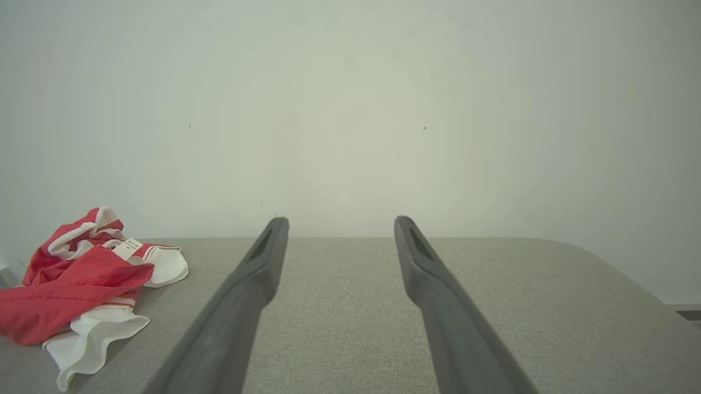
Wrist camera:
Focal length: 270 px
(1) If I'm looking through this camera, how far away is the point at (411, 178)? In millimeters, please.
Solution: It's about 622 mm away.
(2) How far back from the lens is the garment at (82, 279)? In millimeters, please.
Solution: The camera is 330 mm from the garment at (82, 279).
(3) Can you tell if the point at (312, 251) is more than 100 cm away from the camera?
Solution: no
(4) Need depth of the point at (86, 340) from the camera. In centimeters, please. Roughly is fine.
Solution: Roughly 27 cm from the viewpoint.
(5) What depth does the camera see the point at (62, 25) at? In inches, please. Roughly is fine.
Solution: It's 23 in away.
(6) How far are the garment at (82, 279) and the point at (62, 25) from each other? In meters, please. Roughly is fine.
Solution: ~0.69 m
